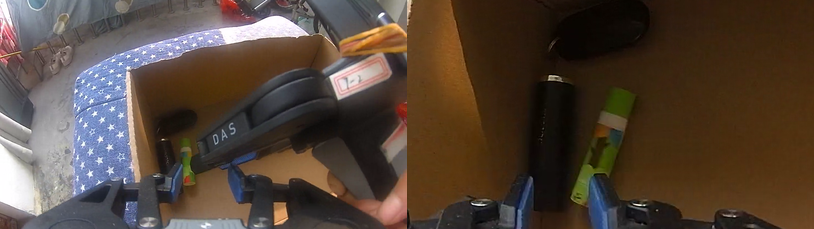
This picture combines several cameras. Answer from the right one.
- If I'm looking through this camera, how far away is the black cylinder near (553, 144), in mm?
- approx. 241 mm
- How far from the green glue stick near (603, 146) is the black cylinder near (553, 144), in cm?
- approx. 3.0 cm
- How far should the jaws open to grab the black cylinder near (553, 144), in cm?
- approx. 2.8 cm
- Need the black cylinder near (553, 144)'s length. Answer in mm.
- approx. 82 mm
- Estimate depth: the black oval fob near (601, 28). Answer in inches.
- approx. 10.0 in
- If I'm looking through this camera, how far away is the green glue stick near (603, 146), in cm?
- approx. 23.1 cm
